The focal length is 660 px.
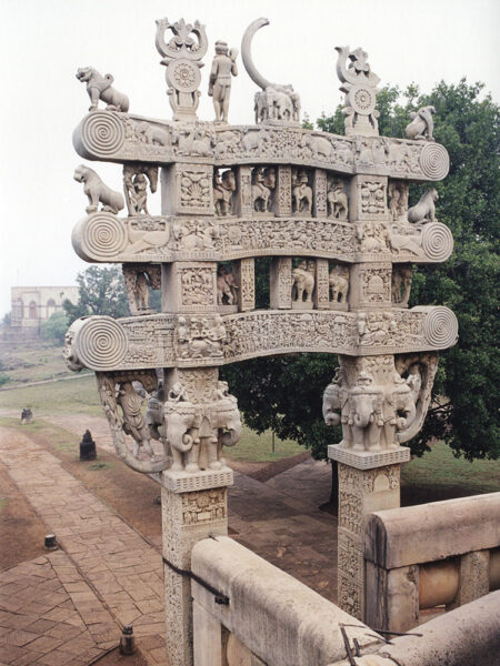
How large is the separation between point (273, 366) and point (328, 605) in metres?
8.83

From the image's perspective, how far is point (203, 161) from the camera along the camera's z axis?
729cm

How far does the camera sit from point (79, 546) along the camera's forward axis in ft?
42.6

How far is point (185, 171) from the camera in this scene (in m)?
7.22

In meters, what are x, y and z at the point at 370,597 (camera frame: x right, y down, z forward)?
(1.24, 2.72, 6.72)

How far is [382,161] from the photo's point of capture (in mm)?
8297

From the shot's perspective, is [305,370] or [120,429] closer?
[120,429]

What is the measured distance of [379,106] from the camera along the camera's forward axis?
15.2m

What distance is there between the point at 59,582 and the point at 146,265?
6.71 m

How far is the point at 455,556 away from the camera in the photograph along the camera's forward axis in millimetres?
6727

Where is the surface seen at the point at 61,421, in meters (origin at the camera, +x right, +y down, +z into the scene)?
(-8.20, 3.85, 28.55)

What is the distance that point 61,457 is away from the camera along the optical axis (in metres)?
21.1

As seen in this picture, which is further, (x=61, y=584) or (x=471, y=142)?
(x=471, y=142)

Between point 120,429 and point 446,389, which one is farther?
point 446,389

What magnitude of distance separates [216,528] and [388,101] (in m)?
11.7

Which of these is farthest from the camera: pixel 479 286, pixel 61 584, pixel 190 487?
pixel 479 286

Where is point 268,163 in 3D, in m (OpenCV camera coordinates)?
(0.21, -1.97, 7.64)

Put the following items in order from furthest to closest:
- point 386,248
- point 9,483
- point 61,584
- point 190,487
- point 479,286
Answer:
point 9,483
point 479,286
point 61,584
point 386,248
point 190,487

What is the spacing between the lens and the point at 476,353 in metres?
12.8

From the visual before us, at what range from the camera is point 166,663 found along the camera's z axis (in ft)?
28.0

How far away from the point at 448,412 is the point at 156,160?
29.2 feet

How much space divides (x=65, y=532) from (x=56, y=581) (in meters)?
2.56

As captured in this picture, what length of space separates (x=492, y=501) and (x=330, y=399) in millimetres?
2450
